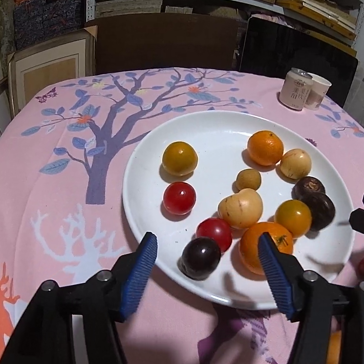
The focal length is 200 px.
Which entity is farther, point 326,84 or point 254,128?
point 326,84

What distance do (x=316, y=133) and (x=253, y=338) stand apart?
38.7 cm

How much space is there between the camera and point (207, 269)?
13.2 centimetres

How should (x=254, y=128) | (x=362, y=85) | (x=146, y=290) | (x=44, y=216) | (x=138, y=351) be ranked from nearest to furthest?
(x=138, y=351) → (x=146, y=290) → (x=44, y=216) → (x=254, y=128) → (x=362, y=85)

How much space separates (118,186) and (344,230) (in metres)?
0.26

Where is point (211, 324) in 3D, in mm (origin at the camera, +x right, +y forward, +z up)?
(20, 134, -115)

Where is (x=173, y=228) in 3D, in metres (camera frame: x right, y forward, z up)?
(-0.008, 0.184, -0.043)

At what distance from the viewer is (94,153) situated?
0.839 ft

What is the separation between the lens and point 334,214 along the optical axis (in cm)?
16.7

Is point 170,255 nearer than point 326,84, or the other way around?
point 170,255

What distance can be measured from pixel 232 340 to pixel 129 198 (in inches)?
5.90

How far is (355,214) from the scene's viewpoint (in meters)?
0.11

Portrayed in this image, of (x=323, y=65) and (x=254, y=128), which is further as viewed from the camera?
(x=323, y=65)

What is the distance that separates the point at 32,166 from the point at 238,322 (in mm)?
306

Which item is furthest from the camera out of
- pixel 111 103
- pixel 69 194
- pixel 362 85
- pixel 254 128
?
pixel 362 85

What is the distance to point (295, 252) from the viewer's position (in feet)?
0.56

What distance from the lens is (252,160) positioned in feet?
0.83

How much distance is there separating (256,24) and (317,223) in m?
1.19

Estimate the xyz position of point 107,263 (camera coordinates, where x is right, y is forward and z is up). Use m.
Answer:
(-0.069, 0.165, -0.073)

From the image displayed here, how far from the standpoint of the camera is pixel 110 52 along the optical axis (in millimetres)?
953

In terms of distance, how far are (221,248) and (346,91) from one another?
6.039 feet

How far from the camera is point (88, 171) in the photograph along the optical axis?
234 millimetres

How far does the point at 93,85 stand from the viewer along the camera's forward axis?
39.8cm
